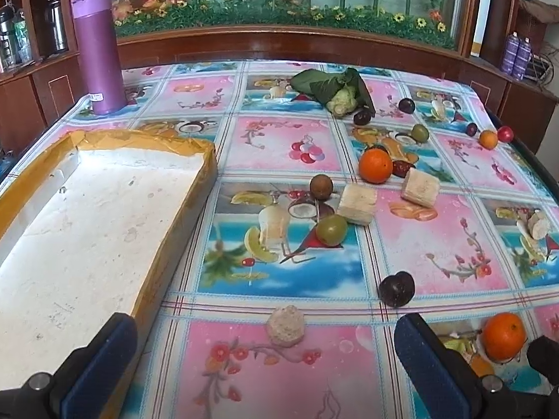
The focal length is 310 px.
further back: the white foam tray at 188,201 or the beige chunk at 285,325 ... white foam tray
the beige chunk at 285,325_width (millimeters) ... 24
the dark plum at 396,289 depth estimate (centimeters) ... 20
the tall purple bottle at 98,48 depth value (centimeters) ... 37
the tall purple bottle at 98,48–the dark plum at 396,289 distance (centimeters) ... 50
